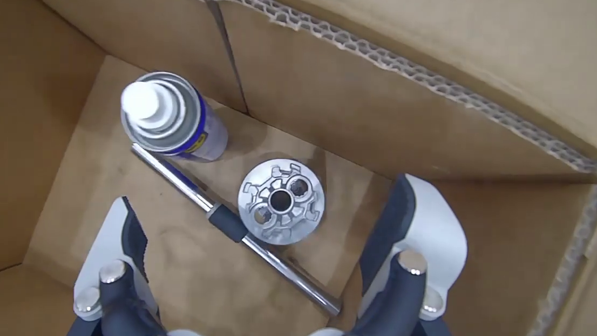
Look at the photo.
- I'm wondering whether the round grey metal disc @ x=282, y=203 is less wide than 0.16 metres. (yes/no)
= Yes.
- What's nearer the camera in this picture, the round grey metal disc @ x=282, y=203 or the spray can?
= spray can
